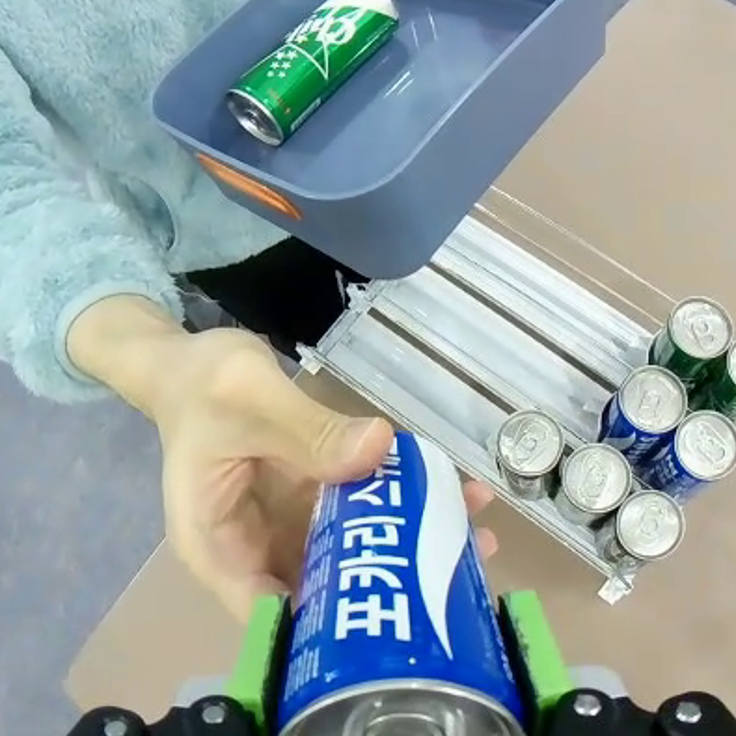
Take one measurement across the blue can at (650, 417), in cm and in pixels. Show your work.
Real size ≈ 4.8 cm
Edges: (617, 392), (669, 432)
Size in pixels = sqrt((669 - 617)^2 + (432 - 392)^2) = 66 px
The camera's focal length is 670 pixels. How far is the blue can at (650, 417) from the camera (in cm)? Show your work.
Distance from the camera = focal length * real size / size in pixels = 670 * 4.8 / 66 = 48.7 cm
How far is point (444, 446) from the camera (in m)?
0.625
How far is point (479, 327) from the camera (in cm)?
65.2
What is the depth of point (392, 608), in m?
0.123
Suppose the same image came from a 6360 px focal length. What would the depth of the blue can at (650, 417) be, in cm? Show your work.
Distance from the camera = focal length * real size / size in pixels = 6360 * 4.8 / 66 = 462.5 cm
